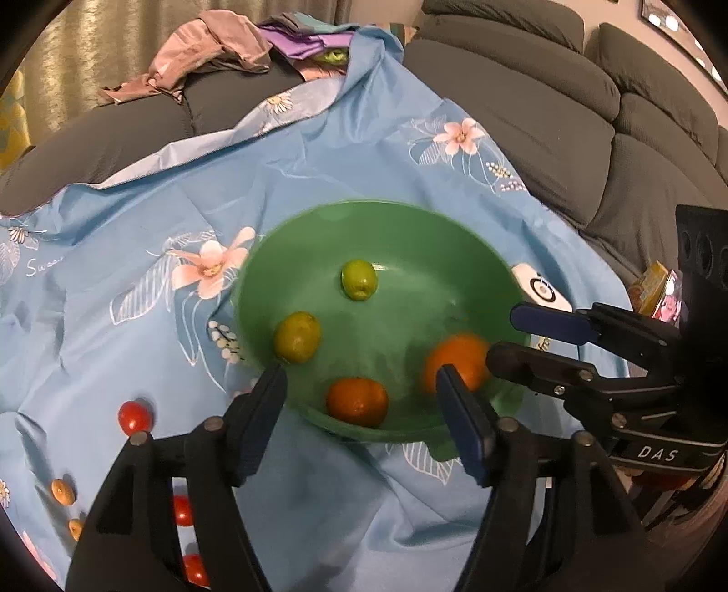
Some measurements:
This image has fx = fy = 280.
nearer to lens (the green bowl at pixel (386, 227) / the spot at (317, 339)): The spot at (317, 339)
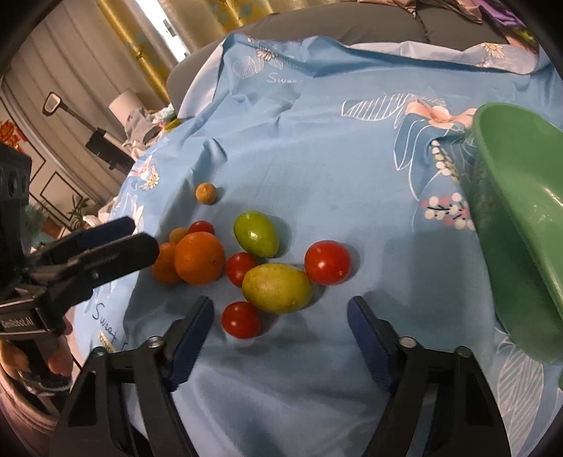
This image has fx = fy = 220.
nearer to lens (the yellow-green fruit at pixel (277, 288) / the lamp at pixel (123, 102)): The yellow-green fruit
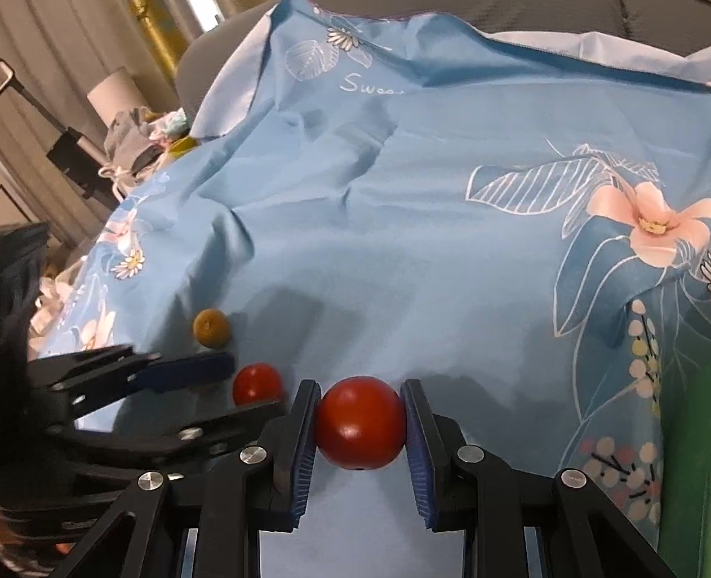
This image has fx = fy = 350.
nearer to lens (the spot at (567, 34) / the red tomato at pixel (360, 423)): The red tomato at pixel (360, 423)
